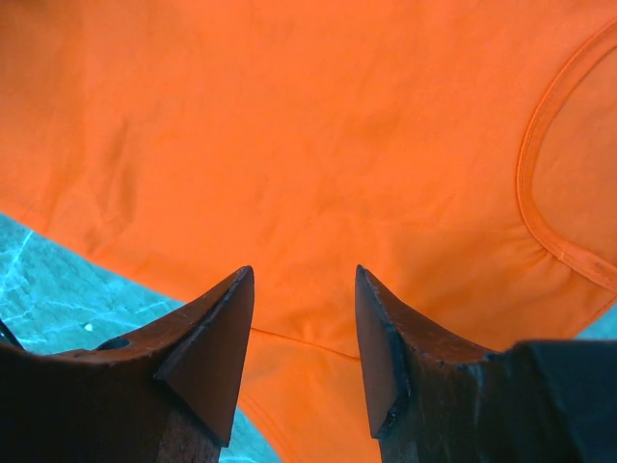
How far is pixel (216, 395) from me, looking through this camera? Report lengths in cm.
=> Looks like 10 centimetres.
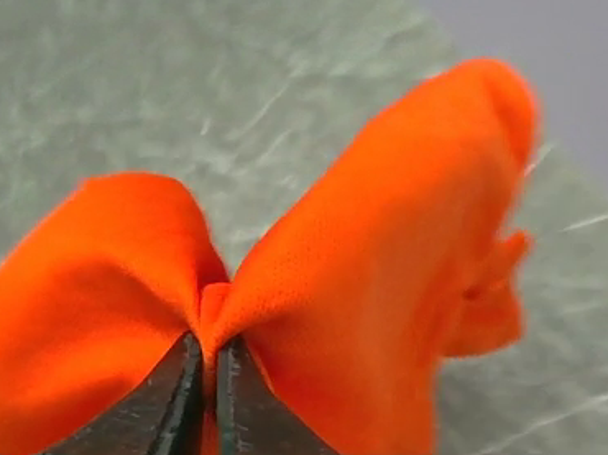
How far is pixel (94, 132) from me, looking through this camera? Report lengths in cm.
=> Looks like 62 centimetres.
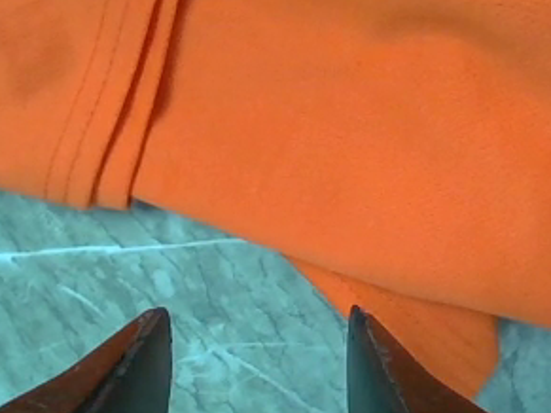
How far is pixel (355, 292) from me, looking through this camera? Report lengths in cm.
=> Looks like 21 centimetres.
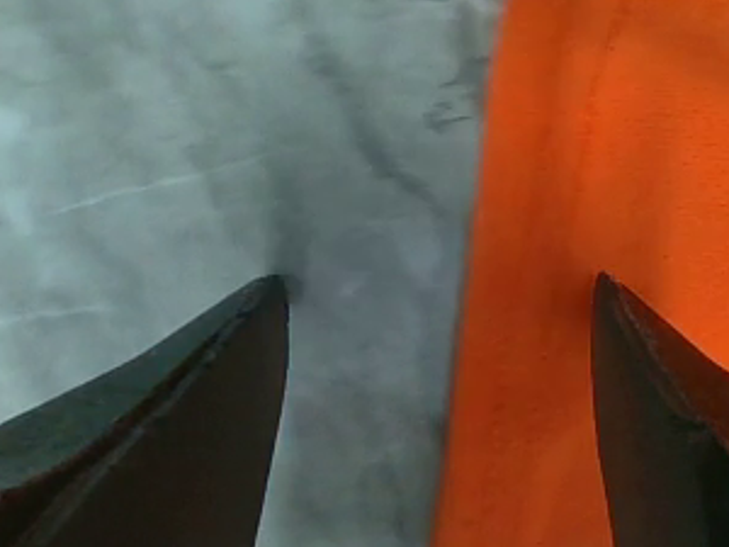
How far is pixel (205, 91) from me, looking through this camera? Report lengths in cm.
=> Looks like 14 centimetres.
